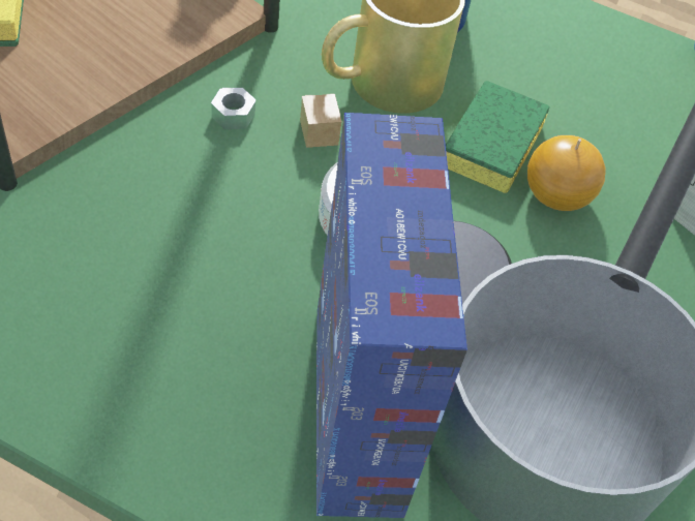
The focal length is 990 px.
From the lens, the mug at (398, 52) is about 32 in away.
From the viewpoint of this photo, the spot at pixel (480, 108) is 33 in away.
Comparing the spot at pixel (655, 460) with the spot at pixel (215, 99), the object at greater depth is the spot at pixel (215, 99).
Of the pot at (584, 376) and the spot at pixel (82, 17), the more remote from the camera is the spot at pixel (82, 17).
The sponge at (495, 135) appears at a camera distance of 32 in.
Seen from the camera, the nut at (233, 116) lies at a depth of 32 in.
The distance separating the sponge at (495, 135) and the mug at (398, 52) is roughly 4 in.
The nut at (233, 116) lies at a distance from the spot at pixel (62, 109) of about 5 in.
